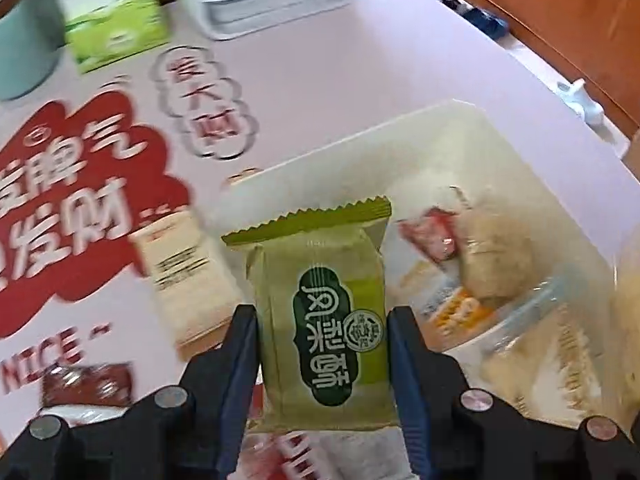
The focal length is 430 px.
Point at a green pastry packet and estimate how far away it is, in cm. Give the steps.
Position in the image: (326, 317)
Endpoints: (305, 211), (342, 432)
Size in pixels = sqrt((342 - 305)^2 + (432 - 211)^2) = 224 px
True size: about 6.3 cm
Distance from the camera = focal length * true size / size in pixels = 430 * 6.3 / 224 = 12.1 cm
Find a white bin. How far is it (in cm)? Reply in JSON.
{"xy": [458, 130], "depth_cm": 36.2}
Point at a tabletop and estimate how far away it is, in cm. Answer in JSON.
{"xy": [389, 19], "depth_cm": 56.7}
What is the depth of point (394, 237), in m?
0.350
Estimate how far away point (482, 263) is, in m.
0.312
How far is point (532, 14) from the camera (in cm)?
164.9
